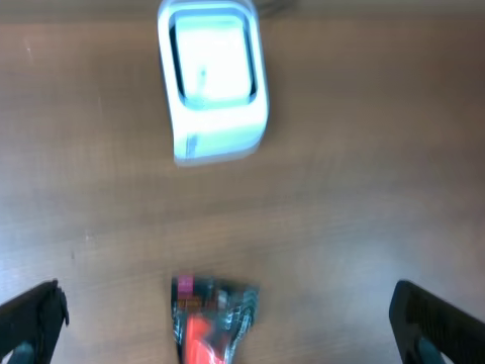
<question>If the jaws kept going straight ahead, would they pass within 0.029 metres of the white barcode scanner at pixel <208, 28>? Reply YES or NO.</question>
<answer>NO.</answer>
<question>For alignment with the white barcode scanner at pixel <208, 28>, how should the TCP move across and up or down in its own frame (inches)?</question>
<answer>Left by 0.7 inches / up by 2.6 inches.</answer>
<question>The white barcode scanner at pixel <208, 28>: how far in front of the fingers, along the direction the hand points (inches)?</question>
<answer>~9.7 inches.</answer>
